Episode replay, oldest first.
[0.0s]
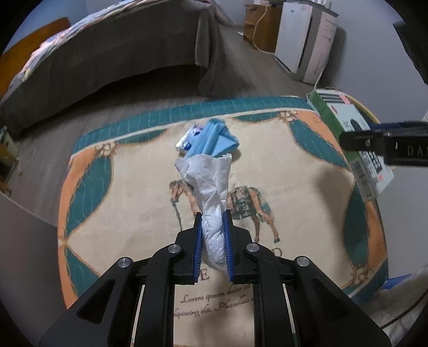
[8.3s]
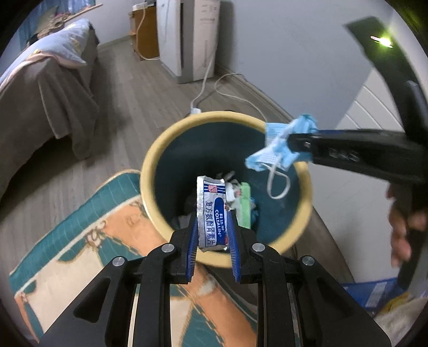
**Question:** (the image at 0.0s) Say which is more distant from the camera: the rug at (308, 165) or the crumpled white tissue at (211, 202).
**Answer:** The rug.

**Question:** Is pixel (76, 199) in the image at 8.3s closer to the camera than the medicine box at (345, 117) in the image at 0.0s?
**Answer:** No.

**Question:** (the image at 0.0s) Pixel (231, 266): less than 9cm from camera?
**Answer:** Yes.

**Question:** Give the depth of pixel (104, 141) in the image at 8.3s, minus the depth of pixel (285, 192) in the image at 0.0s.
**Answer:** 36.0cm.

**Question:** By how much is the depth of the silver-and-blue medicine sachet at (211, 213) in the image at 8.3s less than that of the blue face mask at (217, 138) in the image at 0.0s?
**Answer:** 9.2cm.

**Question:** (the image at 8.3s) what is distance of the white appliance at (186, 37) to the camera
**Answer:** 56.7cm.

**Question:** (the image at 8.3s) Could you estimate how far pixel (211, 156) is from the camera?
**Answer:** 35.2cm.

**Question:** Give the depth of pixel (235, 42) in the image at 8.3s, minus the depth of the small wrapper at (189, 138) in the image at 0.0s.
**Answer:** 39.3cm.

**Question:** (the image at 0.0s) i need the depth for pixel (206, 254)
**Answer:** 9.5cm.

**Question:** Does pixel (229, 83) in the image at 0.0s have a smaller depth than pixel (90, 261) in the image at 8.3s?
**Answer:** No.

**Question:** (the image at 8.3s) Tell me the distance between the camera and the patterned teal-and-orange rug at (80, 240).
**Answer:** 16.9cm.

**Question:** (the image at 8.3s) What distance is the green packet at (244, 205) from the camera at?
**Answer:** 31.7cm.

